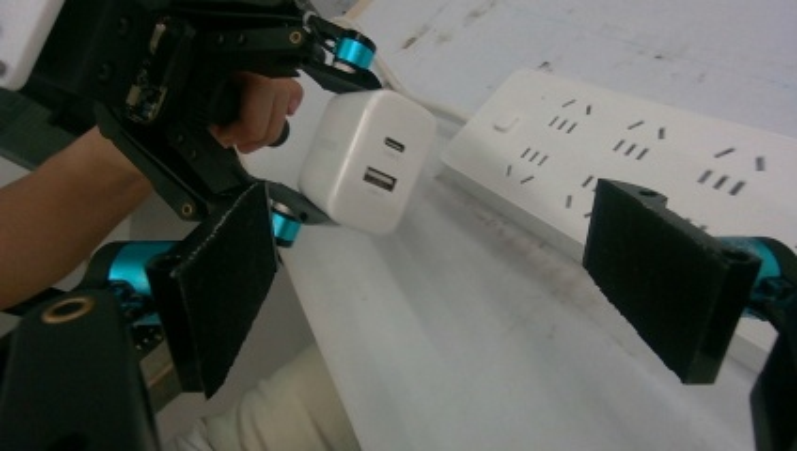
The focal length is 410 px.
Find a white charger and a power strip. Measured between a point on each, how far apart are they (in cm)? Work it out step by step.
White charger: pixel (376, 128), depth ≈ 14.2 cm
Power strip: pixel (561, 134), depth ≈ 23.2 cm
Gap across the image ≈ 10.2 cm
Depth gap = 23.2 - 14.2 = 9.0 cm
Straight-line distance = sqrt(gap across the image^2 + depth gap^2) = sqrt(10.2^2 + 9.0^2) = 13.6 cm
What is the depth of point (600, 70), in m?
0.28
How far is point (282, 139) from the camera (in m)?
0.28
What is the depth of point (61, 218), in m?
0.29
